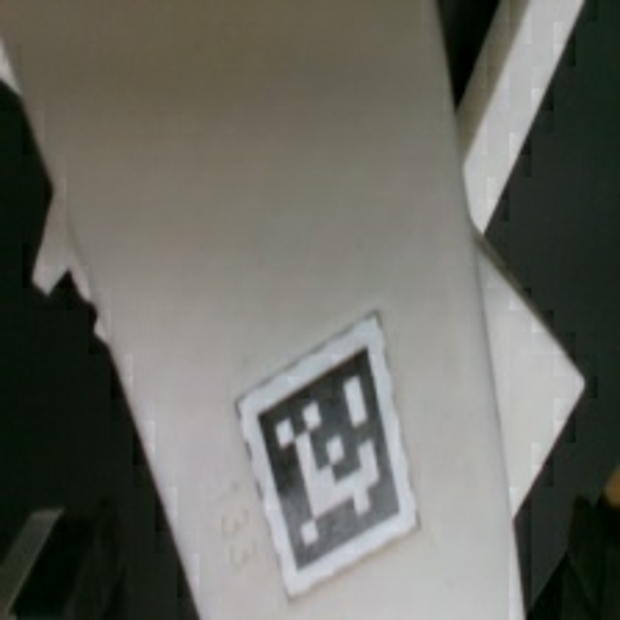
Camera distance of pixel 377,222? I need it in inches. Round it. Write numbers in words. Three inches.
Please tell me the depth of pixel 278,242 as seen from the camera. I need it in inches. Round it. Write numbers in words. Three inches.
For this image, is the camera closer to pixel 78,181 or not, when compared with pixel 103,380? Yes.
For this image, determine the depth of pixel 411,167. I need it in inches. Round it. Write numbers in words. Three inches.
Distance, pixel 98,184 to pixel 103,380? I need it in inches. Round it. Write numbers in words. Eight inches.
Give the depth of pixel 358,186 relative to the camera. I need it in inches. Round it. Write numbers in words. Three inches.
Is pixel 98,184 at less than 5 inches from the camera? Yes.
